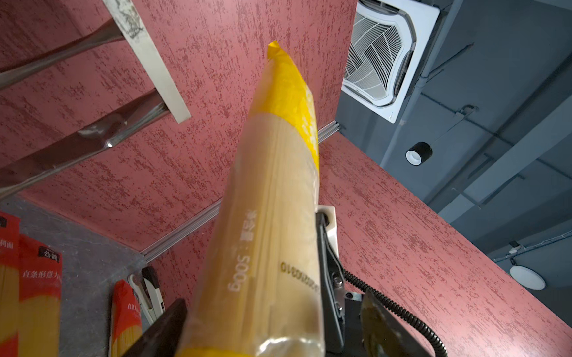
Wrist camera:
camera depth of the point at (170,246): 0.82 meters
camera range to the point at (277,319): 0.07 meters
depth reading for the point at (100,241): 0.57 meters
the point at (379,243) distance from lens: 0.79 meters
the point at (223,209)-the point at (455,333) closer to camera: the point at (223,209)
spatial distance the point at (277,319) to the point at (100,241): 0.71 meters
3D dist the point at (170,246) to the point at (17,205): 0.47 meters
